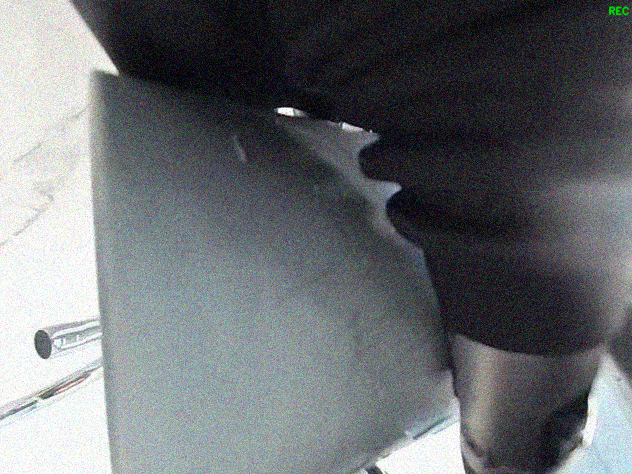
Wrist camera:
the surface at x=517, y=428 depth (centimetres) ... 7.4
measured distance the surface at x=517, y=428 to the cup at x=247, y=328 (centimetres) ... 6.2
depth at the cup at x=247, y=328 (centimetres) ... 6.8
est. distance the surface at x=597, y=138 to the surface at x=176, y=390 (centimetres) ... 8.0
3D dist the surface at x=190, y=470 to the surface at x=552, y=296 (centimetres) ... 7.3
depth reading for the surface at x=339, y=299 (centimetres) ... 7.6
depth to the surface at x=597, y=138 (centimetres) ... 5.1
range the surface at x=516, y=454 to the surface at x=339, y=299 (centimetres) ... 5.2
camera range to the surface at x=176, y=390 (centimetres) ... 6.2
